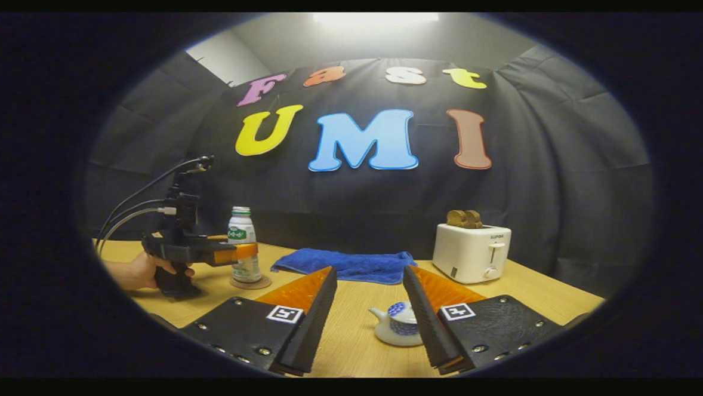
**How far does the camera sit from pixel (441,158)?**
57 cm.

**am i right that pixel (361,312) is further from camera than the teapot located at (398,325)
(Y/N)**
Y.

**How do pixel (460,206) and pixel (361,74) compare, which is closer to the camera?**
Pixel (460,206).

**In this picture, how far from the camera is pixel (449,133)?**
57 cm.

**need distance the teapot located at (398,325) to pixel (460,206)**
52 cm.

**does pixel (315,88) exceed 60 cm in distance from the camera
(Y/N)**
Y.

